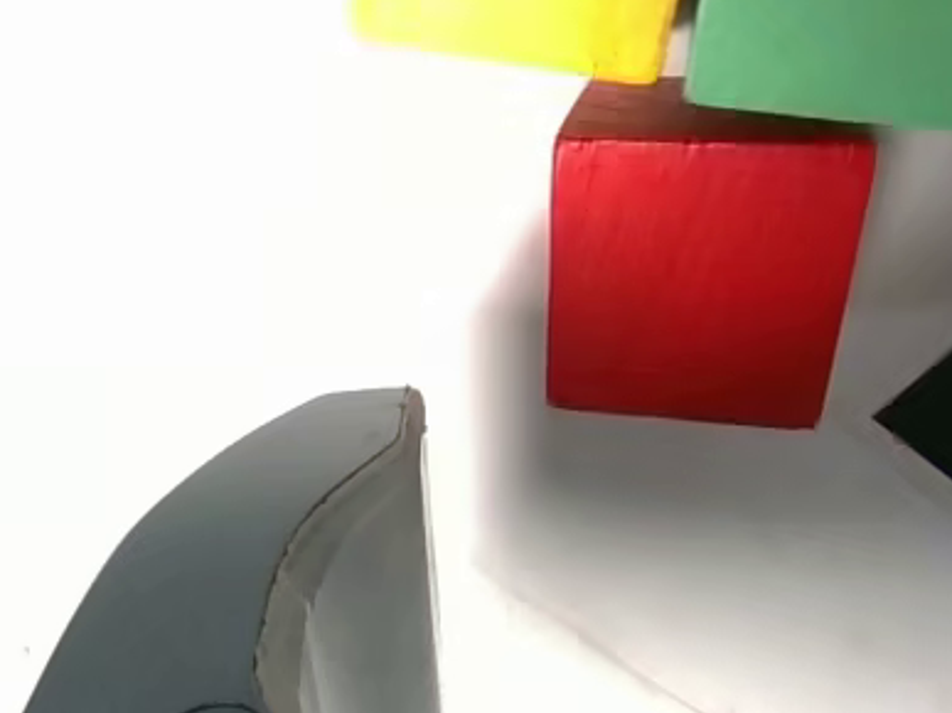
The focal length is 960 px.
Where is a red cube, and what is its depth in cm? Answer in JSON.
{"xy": [709, 269], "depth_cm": 12.9}
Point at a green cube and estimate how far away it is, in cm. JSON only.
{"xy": [886, 1], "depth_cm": 10.6}
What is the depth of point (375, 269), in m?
0.184
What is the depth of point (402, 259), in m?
0.181
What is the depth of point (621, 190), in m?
0.127
